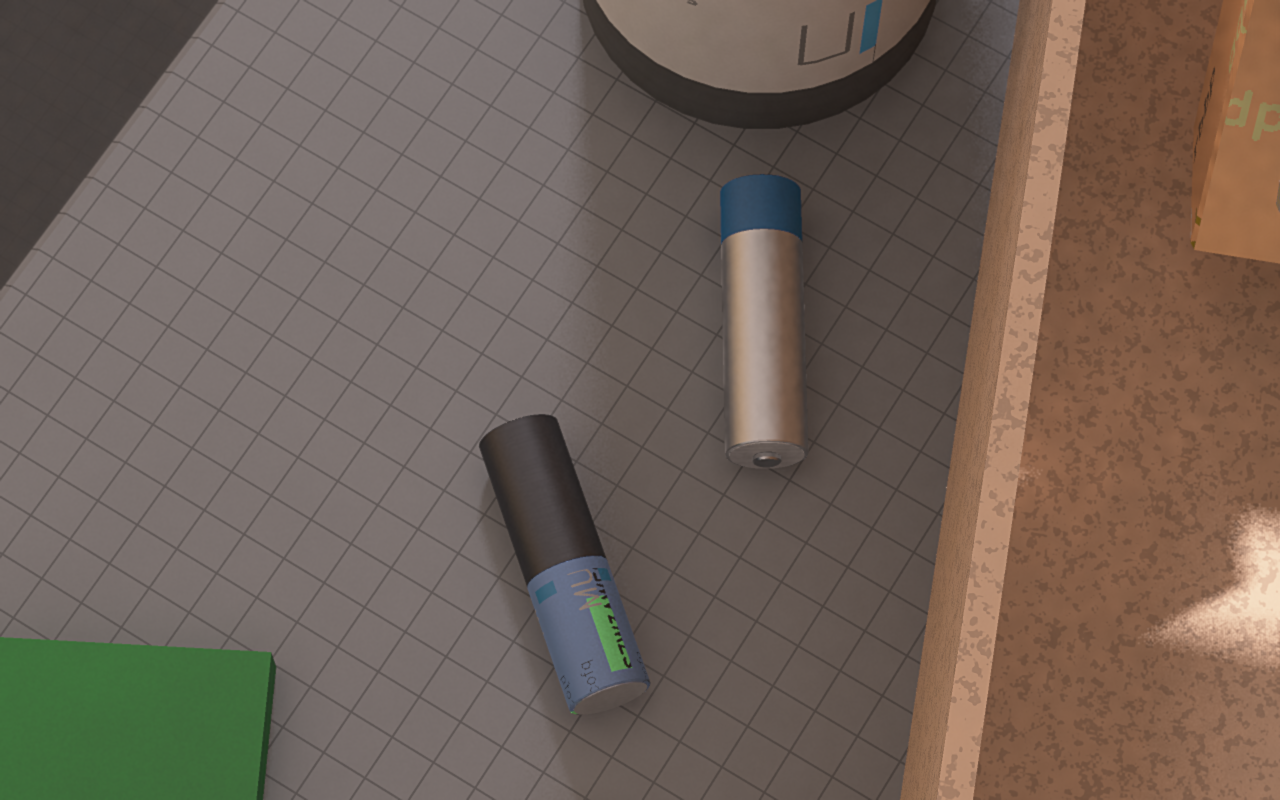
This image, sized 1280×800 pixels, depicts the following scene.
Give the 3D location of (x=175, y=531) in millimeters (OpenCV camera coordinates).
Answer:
(-80, 23, 565)

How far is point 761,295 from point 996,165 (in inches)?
2.01

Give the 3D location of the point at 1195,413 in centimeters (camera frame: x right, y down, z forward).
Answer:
(9.6, 0.2, 57.0)

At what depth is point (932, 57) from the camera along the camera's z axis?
598 mm

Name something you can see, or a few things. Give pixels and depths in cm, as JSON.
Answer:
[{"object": "battery", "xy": [564, 564], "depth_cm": 54.8}]

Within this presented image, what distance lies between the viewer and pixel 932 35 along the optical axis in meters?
0.599

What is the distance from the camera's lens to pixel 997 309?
0.482 metres

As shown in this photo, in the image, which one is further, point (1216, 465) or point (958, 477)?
point (1216, 465)

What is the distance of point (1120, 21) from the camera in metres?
0.597

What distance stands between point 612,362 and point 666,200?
0.033m

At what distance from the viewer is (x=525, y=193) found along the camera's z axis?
0.588 metres

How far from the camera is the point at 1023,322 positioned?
1.474 feet

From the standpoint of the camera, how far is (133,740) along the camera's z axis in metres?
0.543

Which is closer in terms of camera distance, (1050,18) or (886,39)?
(1050,18)

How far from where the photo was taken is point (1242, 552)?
0.561 m

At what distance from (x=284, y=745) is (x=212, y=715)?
1.4 cm

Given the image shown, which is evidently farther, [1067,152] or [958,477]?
[1067,152]

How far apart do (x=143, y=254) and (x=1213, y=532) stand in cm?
19.3
